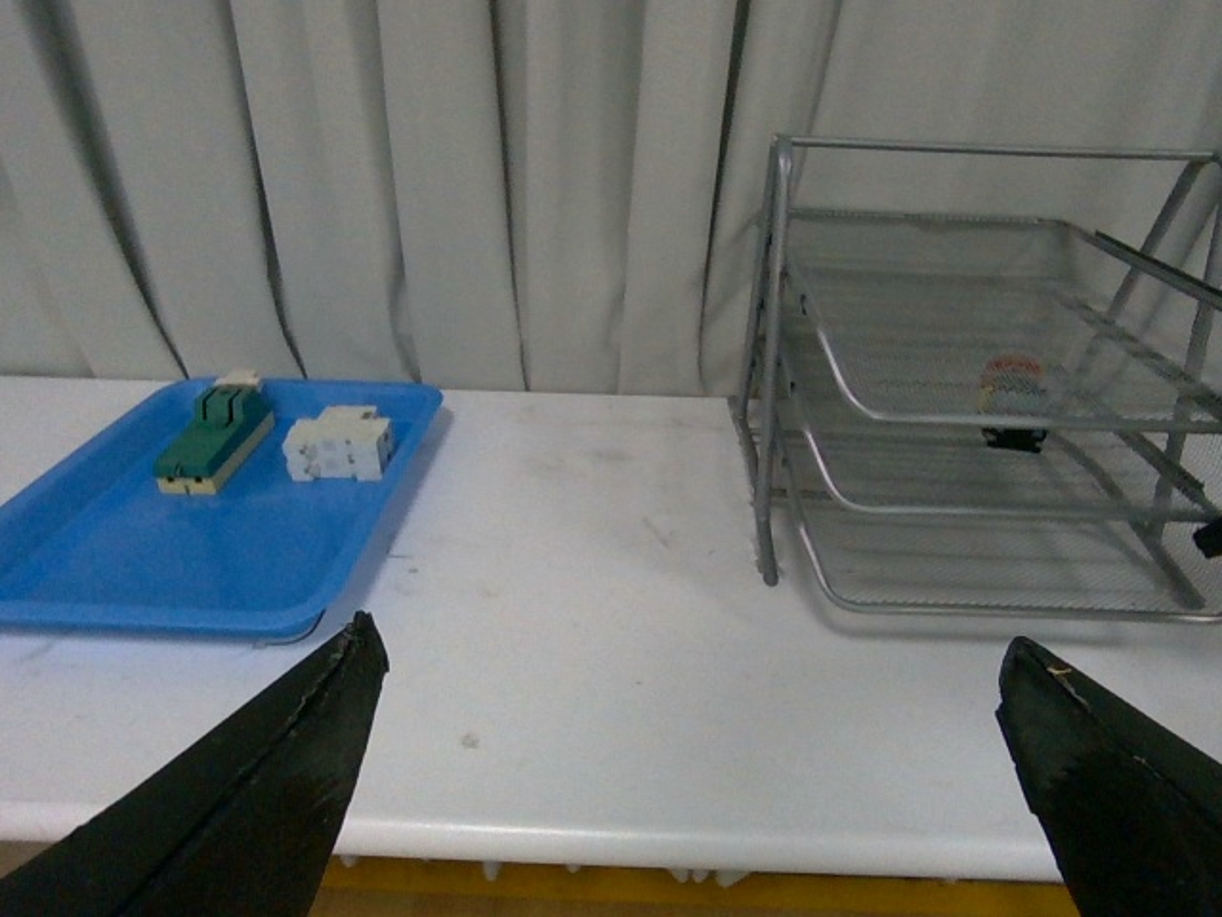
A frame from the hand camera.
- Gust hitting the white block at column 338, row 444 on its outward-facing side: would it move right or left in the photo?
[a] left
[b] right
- [b]
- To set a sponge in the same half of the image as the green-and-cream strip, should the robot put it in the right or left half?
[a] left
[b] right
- [a]
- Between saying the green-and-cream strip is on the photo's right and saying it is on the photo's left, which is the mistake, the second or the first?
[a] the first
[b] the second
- [a]
